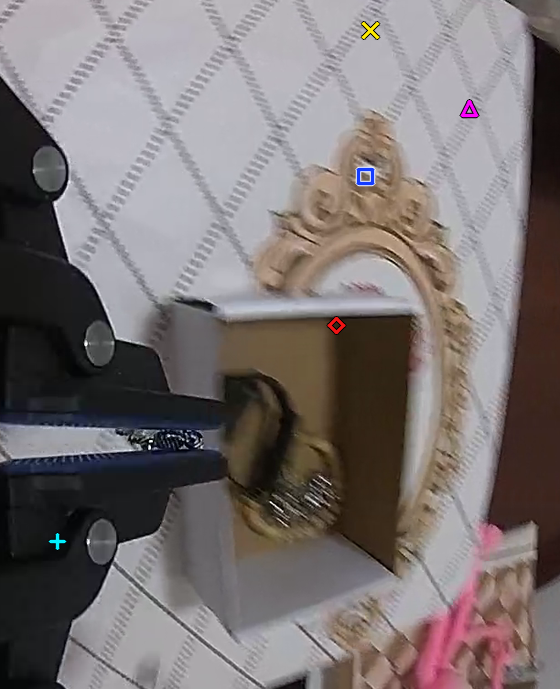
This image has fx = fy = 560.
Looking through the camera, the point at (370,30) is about 13.4 inches away.
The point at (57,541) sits 2.8 inches from the camera.
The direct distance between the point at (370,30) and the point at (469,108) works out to 4.2 inches.
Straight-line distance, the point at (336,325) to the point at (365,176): 4.0 inches.
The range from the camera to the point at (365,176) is 14.2 inches.
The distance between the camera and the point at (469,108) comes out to 15.5 inches.
